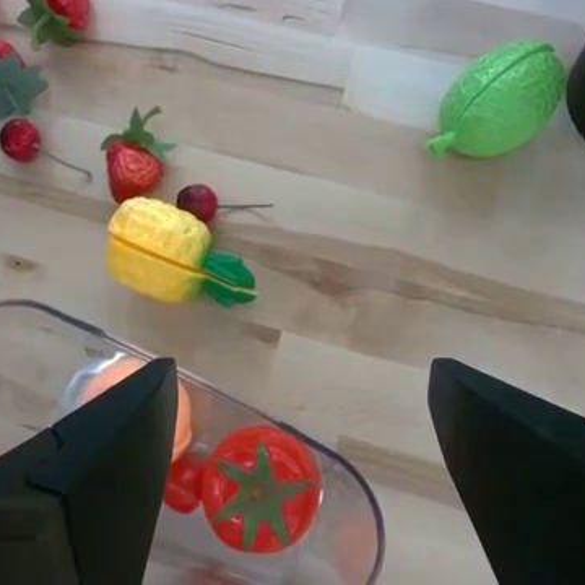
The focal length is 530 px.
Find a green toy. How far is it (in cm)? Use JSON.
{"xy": [502, 98], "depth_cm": 25.4}
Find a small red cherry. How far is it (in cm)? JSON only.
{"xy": [195, 200], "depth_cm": 28.2}
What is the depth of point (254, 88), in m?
0.309
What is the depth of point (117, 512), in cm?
7.0
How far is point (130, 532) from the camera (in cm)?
7.6
